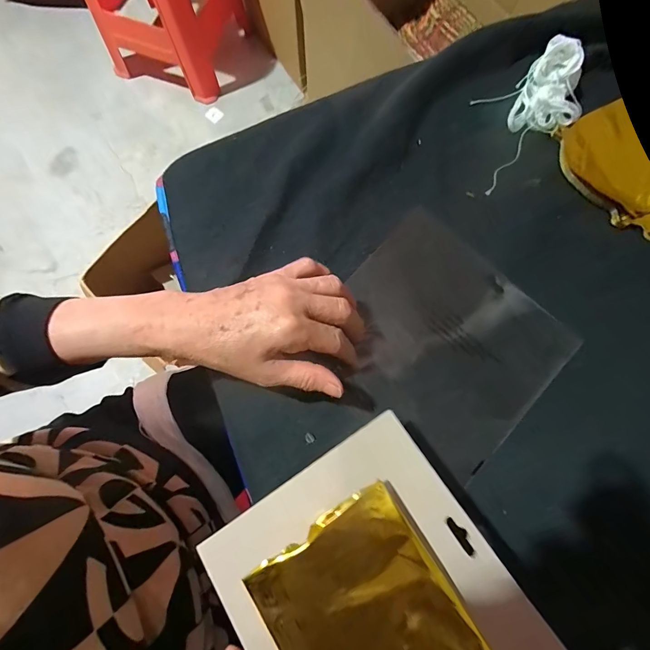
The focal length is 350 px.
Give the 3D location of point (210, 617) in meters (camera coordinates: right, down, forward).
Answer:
(-0.103, 0.264, 0.321)

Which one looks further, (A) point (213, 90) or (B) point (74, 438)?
(A) point (213, 90)

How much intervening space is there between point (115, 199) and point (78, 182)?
137 millimetres

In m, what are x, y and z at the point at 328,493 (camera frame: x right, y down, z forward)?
(0.003, 0.122, 0.257)

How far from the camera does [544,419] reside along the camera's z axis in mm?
316

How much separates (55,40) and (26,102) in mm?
261

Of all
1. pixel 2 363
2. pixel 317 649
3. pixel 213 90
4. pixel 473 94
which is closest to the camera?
pixel 317 649

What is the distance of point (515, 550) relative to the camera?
290 mm

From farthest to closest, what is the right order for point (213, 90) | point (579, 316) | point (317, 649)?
1. point (213, 90)
2. point (579, 316)
3. point (317, 649)

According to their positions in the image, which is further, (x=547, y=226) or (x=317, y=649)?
(x=547, y=226)

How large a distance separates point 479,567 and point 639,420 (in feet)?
0.650

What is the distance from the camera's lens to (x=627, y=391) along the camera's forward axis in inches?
12.44

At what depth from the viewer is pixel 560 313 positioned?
0.335m

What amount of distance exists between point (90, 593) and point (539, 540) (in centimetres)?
32.2

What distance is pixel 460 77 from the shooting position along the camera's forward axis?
1.222ft

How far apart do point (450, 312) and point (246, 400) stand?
0.676 feet

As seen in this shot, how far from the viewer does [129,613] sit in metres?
0.214

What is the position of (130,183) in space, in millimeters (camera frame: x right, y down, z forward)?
(-611, -444, 1114)

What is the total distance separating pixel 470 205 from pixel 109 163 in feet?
3.960

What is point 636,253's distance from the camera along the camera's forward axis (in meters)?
0.346

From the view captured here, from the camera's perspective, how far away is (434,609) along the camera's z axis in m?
0.224

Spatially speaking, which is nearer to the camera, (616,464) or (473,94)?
(616,464)

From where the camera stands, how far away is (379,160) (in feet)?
1.192
